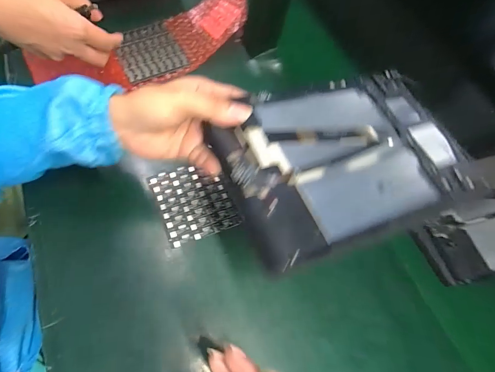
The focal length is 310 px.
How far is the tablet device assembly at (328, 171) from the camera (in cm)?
27.6
